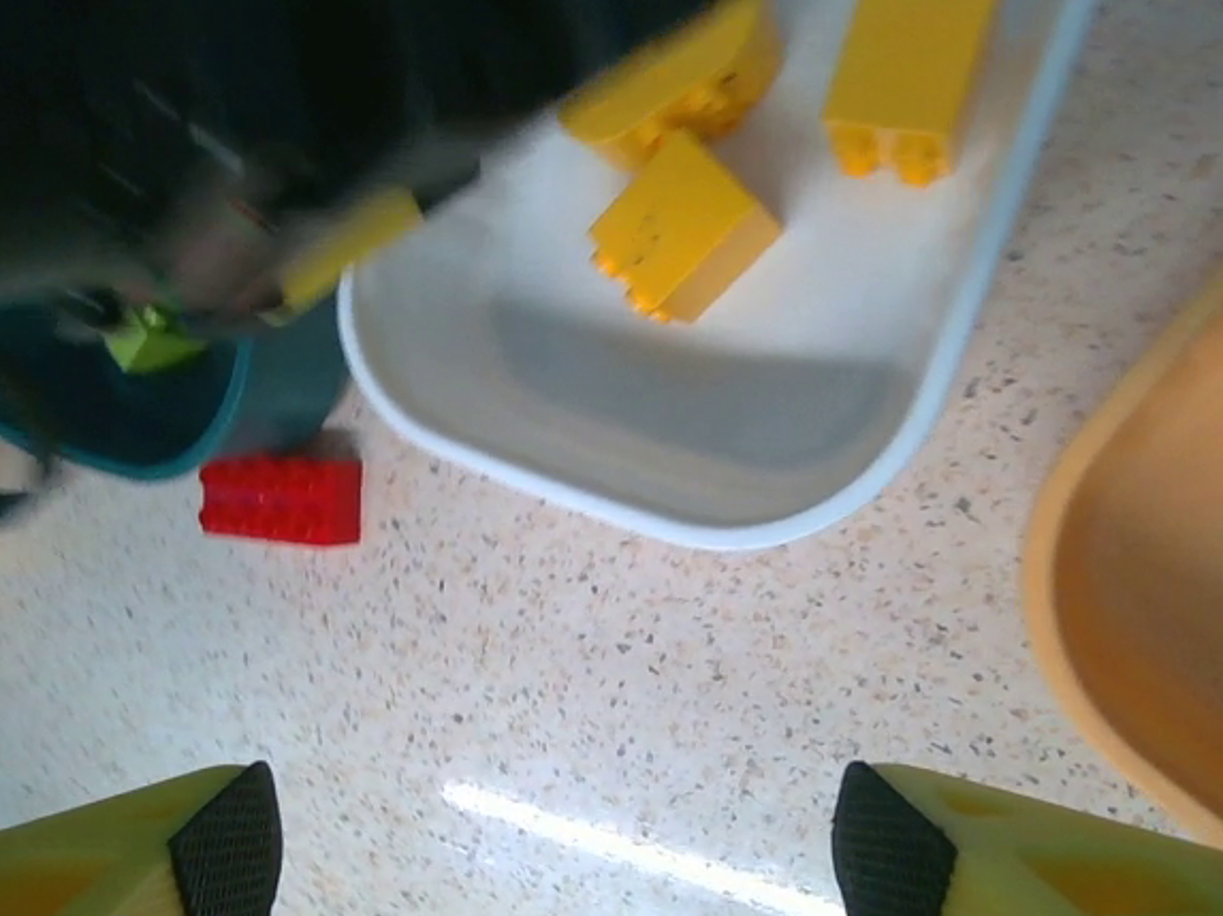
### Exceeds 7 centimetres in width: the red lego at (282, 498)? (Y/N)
N

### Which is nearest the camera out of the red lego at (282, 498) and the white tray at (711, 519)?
The white tray is closer to the camera.

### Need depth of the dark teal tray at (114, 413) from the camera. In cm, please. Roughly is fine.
That's 35 centimetres.

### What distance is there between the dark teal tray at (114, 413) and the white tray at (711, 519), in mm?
About 275 millimetres, straight-line.

